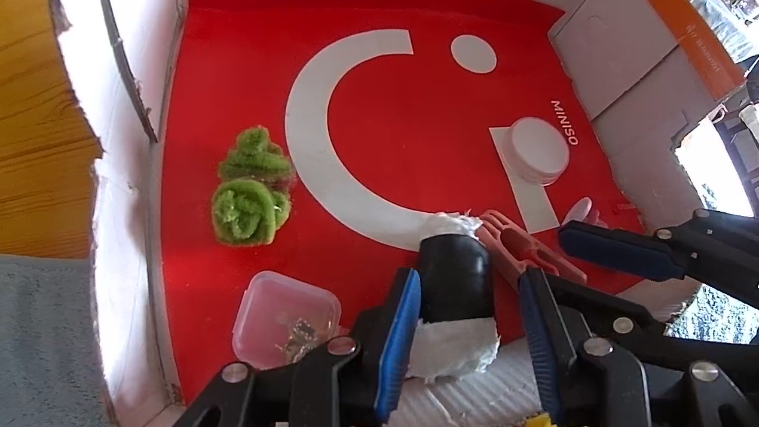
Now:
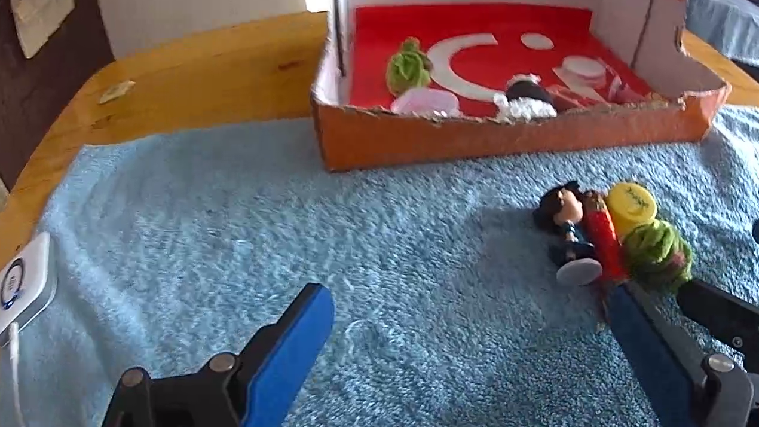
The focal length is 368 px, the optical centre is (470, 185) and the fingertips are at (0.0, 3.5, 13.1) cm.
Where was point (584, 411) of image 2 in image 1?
out of view
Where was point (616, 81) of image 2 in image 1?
[586, 215]
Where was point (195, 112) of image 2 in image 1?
out of view
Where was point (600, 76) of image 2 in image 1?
[560, 172]
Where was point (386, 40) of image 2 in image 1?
[237, 40]
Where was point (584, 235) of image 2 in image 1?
out of view
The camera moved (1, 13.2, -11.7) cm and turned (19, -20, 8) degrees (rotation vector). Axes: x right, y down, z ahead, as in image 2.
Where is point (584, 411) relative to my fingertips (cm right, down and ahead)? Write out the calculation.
In image 1: out of view, so can't triangulate
Estimated depth ≈ 11.8 cm
Right of the camera ≈ 4.4 cm
Down from the camera ≈ 8.8 cm
Offset = (right, down, depth) - fingertips = (4.4, 8.8, 11.8) - (0.0, 3.5, 13.1) = (4.4, 5.3, -1.3) cm
Would closing now pinch that exact spot? no
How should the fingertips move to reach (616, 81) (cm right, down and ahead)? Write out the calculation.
In image 1: (586, 215)
Lens distortion: large, but it has little effect on this depth
Without the rotation = (586, 215) rotated by (-19, 20, -8) degrees = (788, 335)
Shift in y = 335 - 81 = 254 px
Pixels from centre = 335 - 185 = 150 px
Depth = (focal length · move down - pixels from centre · move ahead) / shift = (368 · 13.2 - 150 · (-11.7)) / 254 = (4857.6 - (-1755)) / 254 = 6612.6 / 254 = 26.0 cm
Right of the camera ≈ 11.3 cm
Down from the camera ≈ -8.1 cm
Offset = (right, down, depth) - fingertips = (11.3, -8.1, 26.0) - (0.0, 3.5, 13.1) = (11.3, -11.6, 12.9) cm
Would closing now pinch that exact spot? no
